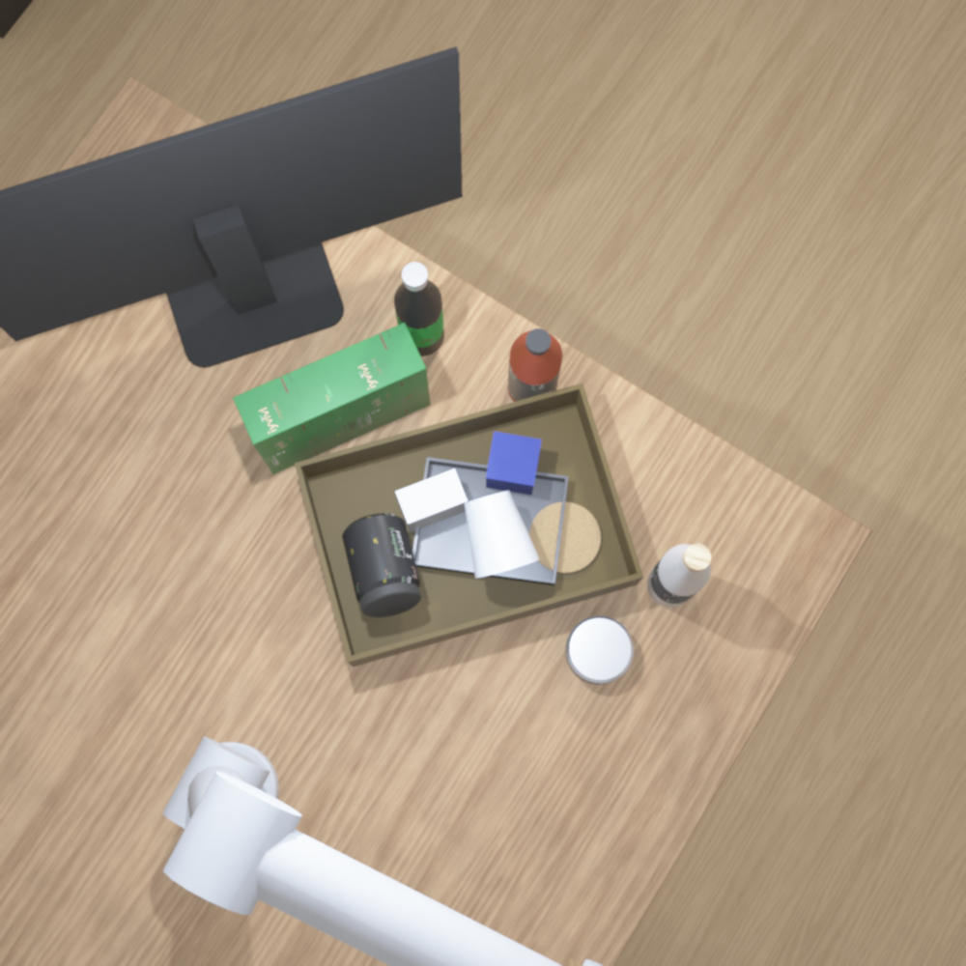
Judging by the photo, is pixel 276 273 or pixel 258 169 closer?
pixel 258 169

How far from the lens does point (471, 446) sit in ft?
6.05

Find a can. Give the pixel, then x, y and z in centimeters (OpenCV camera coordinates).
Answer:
(599, 650), at (14.6, 21.0, 175.7)

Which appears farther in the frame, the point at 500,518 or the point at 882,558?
the point at 882,558

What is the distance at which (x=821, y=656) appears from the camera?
268.9cm

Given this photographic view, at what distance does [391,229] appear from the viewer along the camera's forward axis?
2.87 metres

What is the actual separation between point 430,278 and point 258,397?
33.8 centimetres

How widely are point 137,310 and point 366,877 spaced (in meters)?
0.92

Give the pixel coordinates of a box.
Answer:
(335,399)

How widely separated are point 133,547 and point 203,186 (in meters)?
0.51

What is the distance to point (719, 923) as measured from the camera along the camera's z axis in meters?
2.59

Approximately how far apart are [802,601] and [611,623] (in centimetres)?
25.4

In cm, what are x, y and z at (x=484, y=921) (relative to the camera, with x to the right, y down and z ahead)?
(0.2, 53.9, 172.2)

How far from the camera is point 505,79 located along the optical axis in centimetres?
293.5

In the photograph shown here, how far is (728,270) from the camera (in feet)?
9.35

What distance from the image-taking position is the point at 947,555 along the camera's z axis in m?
2.73

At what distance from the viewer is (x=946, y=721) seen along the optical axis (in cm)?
266.4

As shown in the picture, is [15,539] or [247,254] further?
[15,539]

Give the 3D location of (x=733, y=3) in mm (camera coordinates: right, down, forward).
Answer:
(533, -1019, 2974)
